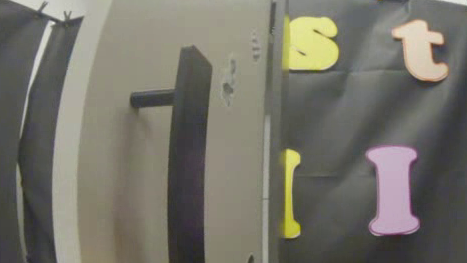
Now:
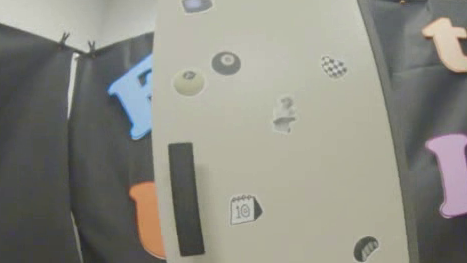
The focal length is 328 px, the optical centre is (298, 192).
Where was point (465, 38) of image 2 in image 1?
[439, 45]
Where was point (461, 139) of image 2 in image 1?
[408, 153]
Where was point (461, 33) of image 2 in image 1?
[436, 39]
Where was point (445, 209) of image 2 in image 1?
[375, 226]
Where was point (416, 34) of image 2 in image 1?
[385, 34]
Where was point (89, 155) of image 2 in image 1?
[43, 122]
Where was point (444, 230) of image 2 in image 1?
[371, 249]
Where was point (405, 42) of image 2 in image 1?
[370, 41]
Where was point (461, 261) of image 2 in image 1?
out of view
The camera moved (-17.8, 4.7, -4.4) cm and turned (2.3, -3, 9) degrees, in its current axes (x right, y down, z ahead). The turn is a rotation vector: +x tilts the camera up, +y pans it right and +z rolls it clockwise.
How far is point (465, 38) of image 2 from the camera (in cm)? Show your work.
In image 1: (439, 45)
Lens distortion: too large to triangulate
Depth by eye ≈ 100.1 cm
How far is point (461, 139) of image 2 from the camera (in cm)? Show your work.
In image 1: (408, 153)
Lens distortion: too large to triangulate
Depth by eye ≈ 98.3 cm
